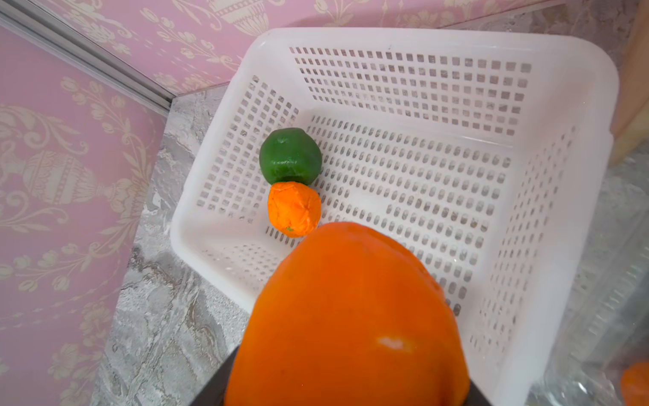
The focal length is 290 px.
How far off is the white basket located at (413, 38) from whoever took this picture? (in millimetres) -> 248 millimetres
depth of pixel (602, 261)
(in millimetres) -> 234 millimetres
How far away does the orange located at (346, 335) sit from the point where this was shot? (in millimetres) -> 69 millimetres
